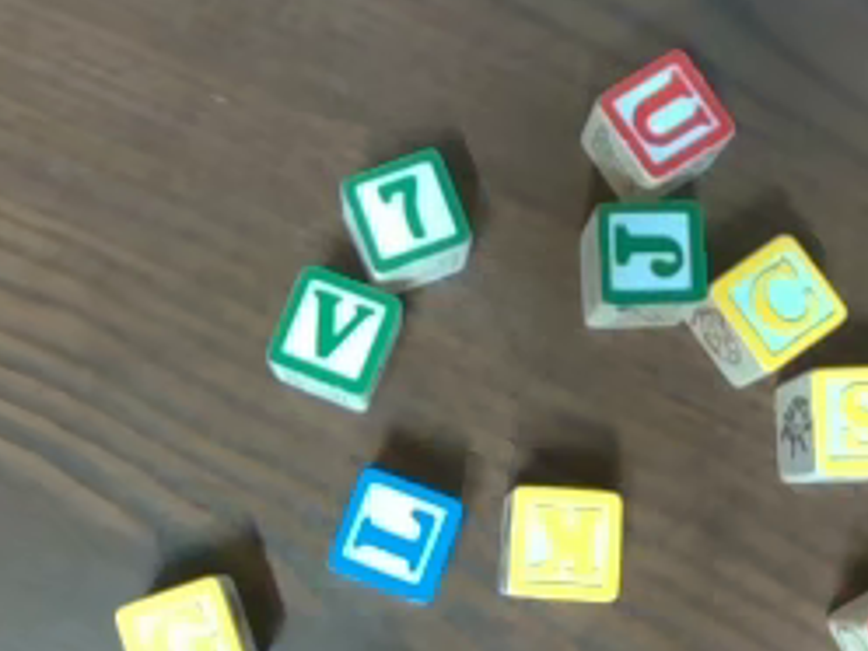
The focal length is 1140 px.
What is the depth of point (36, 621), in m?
0.340
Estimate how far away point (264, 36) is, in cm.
35.8
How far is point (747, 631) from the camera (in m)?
0.339
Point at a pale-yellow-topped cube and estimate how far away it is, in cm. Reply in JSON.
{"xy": [187, 649], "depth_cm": 31.0}
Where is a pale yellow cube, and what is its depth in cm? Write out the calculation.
Position in the image: (848, 411)
Endpoints: (850, 369), (850, 481)
Apparent span = 481 - 369 = 112 px
Real span: about 3.1 cm
Distance from the camera = focal length * real span / apparent span = 1140 * 3.1 / 112 = 31.6 cm
